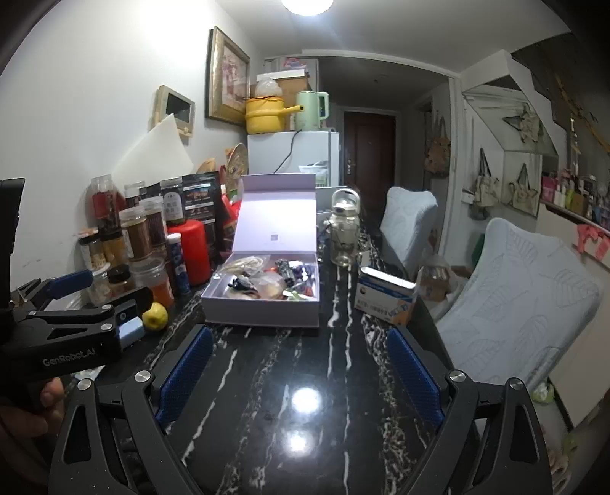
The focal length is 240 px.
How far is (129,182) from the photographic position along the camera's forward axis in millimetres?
491

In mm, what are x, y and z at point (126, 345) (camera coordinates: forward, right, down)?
(330, -328, 163)

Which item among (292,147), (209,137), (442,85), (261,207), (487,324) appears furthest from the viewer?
(442,85)

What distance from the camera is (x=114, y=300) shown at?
114 millimetres

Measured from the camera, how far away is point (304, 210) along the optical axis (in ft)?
2.176

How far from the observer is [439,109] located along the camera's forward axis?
1802 millimetres

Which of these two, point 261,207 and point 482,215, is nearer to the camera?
point 261,207

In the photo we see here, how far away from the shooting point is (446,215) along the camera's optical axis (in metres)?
1.854

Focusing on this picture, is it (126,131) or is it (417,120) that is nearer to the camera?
(126,131)

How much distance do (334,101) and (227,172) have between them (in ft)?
10.941

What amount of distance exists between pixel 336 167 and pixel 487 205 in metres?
1.579

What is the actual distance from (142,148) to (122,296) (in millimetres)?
630

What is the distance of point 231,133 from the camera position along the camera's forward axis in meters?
1.143

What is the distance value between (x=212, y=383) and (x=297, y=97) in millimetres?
1363

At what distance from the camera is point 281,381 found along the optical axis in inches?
12.15

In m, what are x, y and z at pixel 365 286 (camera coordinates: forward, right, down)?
(0.446, 0.128, 0.054)

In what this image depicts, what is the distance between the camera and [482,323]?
466mm
